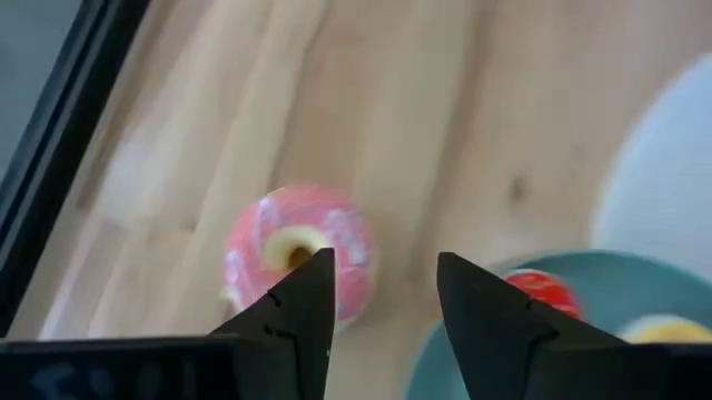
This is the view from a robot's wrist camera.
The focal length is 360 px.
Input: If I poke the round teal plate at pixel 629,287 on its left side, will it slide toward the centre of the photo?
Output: no
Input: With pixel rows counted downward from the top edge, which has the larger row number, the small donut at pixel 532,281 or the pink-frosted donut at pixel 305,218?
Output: the small donut
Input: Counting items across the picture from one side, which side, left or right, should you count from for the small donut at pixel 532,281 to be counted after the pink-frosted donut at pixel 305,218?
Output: left
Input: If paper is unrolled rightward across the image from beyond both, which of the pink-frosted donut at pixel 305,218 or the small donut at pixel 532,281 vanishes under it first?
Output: the pink-frosted donut
